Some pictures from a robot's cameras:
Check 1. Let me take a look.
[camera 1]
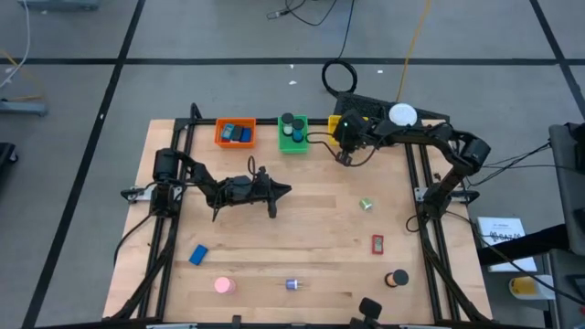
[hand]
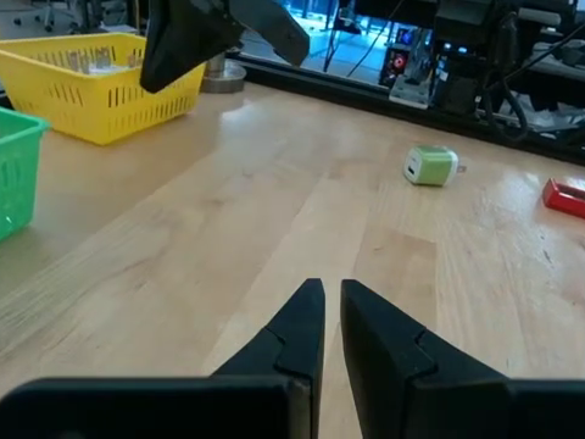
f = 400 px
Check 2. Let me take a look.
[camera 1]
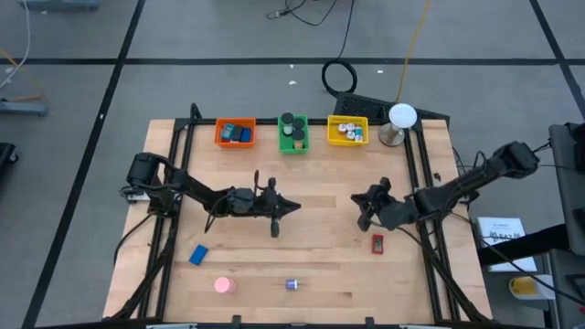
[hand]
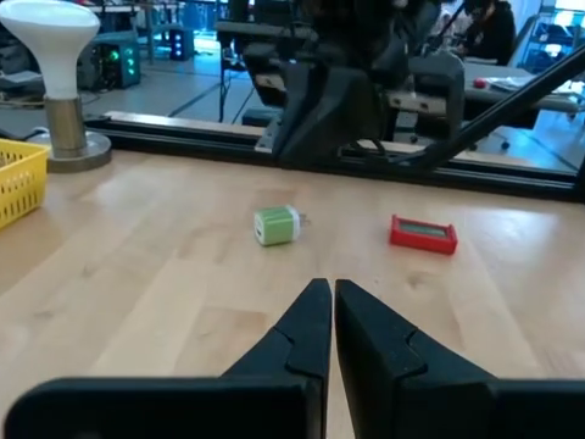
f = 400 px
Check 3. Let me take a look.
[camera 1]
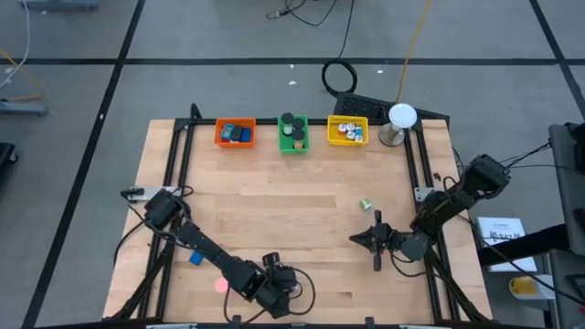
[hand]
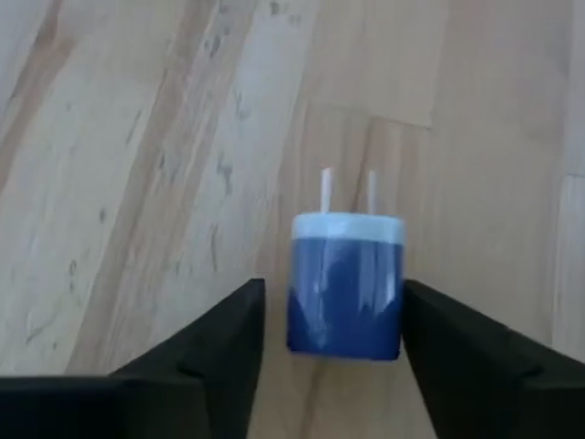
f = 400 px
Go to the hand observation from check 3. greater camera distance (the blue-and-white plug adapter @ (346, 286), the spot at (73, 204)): the spot at (73, 204)
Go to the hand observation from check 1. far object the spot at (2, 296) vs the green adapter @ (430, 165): the green adapter @ (430, 165)
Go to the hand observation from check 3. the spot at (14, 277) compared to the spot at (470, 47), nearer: the spot at (14, 277)
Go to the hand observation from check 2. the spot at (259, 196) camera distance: 17.9 inches
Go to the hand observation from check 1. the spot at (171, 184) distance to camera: 11.0 inches
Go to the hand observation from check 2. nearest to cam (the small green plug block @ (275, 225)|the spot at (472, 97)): the small green plug block @ (275, 225)
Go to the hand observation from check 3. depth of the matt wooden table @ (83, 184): 4.9 inches
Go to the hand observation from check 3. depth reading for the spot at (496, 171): 5.1 inches
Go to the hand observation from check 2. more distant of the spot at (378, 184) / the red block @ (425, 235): the spot at (378, 184)
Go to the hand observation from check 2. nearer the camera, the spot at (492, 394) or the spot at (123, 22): the spot at (492, 394)
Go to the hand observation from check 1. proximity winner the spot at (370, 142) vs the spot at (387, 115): the spot at (370, 142)
